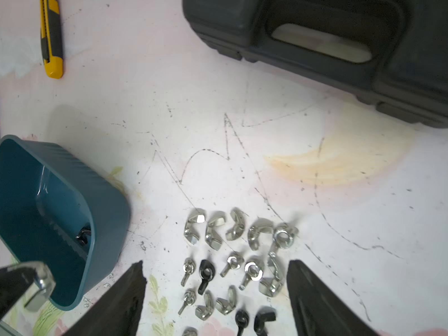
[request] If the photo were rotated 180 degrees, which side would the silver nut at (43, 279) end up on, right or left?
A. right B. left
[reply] A. right
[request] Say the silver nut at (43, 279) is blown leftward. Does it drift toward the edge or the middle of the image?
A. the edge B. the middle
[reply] A. the edge
